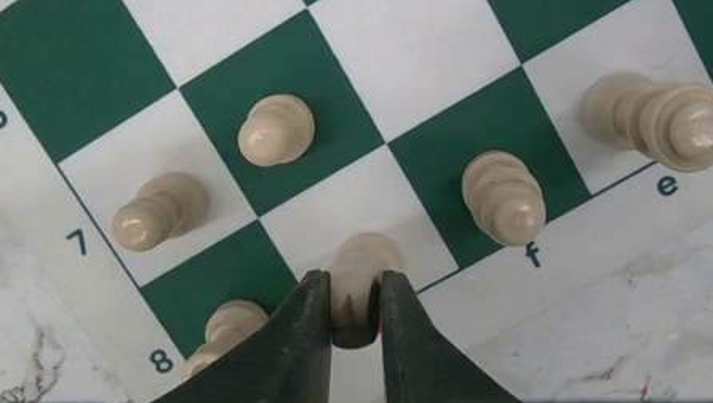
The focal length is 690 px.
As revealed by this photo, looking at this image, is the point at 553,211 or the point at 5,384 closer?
the point at 553,211

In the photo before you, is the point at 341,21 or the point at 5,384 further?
the point at 5,384

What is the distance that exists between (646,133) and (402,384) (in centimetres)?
7.2

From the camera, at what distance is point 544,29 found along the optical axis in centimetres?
16.0

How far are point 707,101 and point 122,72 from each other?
0.424 feet

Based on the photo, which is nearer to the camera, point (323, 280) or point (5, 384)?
point (323, 280)

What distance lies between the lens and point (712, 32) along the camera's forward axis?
15.7 cm

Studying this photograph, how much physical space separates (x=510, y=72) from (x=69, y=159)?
0.362ft

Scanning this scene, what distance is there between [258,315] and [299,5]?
7.6 cm

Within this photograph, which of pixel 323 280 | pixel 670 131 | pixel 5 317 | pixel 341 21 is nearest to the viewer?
pixel 670 131

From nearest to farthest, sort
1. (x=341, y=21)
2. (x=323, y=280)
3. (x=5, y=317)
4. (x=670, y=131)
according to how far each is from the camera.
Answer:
(x=670, y=131) → (x=323, y=280) → (x=341, y=21) → (x=5, y=317)

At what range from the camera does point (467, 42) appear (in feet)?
0.531

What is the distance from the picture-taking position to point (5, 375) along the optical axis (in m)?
0.190

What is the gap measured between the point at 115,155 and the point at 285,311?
79 mm

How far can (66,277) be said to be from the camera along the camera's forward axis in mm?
182

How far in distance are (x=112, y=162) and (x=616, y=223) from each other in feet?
0.412

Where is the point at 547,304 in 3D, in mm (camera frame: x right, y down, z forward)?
(49, 26, 174)

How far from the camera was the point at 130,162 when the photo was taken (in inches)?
6.86

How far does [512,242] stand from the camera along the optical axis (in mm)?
136

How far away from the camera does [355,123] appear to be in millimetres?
168

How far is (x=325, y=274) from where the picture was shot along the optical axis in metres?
0.145

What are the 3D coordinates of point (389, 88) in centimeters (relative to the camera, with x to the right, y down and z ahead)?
(0.8, -2.7, 16.5)

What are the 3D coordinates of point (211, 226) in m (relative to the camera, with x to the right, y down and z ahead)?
(-0.036, 0.006, 0.176)
